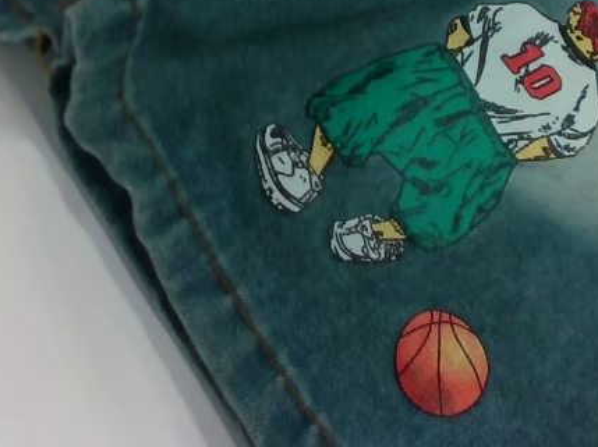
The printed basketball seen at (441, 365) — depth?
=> 22.3 cm
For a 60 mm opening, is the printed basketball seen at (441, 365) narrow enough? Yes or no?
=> yes
